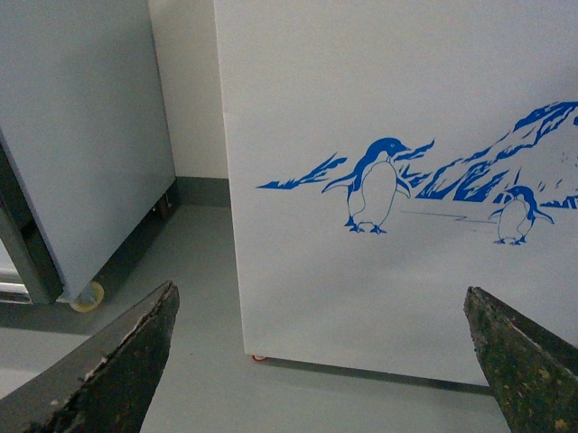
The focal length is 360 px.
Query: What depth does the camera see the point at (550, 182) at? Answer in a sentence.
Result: The z-distance from the camera to the point at (550, 182) is 37.7 centimeters.
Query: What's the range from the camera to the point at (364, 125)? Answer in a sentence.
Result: The camera sees the point at (364, 125) at a depth of 38.0 centimeters.
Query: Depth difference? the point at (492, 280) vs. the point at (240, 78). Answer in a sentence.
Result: From the viewpoint, the point at (492, 280) is farther than the point at (240, 78) by approximately 7.0 centimeters.
